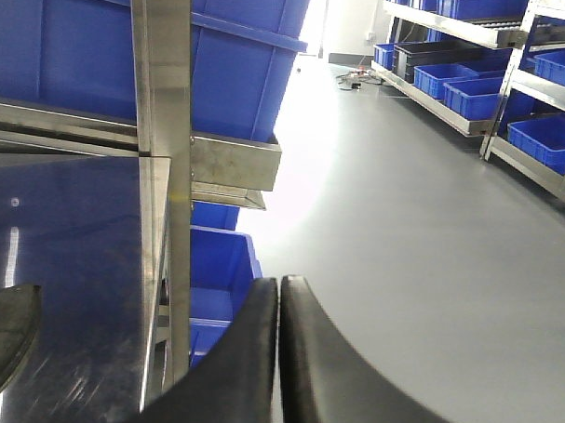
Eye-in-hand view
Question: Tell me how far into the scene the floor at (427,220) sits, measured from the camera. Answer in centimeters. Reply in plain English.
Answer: The floor at (427,220) sits 244.4 cm from the camera.

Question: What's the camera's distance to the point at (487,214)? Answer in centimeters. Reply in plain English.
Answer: Seen from the camera, the point at (487,214) lies at a depth of 255.6 cm.

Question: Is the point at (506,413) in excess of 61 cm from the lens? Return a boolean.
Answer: True

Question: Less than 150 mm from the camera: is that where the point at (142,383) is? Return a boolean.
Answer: False

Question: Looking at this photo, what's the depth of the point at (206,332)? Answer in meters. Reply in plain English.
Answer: Along the camera's viewing axis, the point at (206,332) is 0.989 m out.

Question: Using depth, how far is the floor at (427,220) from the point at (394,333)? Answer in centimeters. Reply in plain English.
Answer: Taking depth into account, the floor at (427,220) and the point at (394,333) are 90.4 cm apart.

